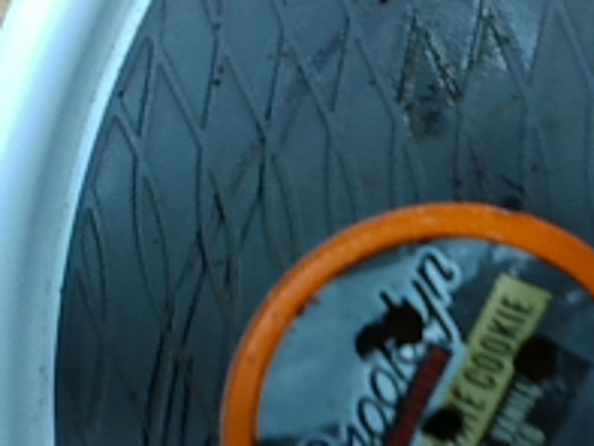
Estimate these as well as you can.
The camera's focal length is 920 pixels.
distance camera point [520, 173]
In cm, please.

14.0

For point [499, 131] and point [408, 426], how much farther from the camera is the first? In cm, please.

3.7

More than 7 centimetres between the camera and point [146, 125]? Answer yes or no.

yes

